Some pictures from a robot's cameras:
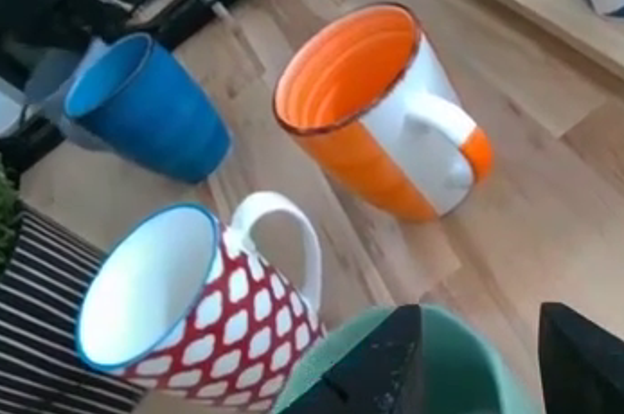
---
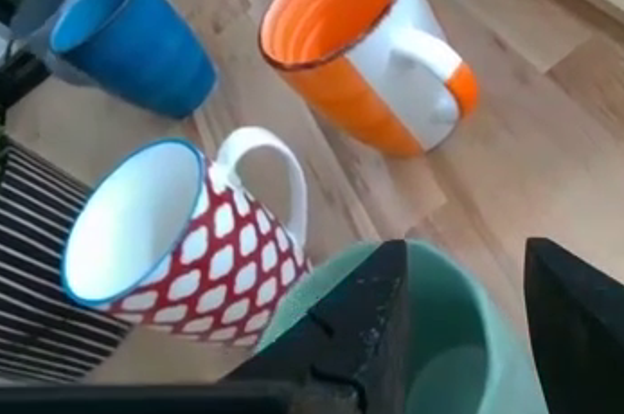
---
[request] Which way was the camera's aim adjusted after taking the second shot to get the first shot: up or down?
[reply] Up.
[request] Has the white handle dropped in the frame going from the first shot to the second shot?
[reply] No.
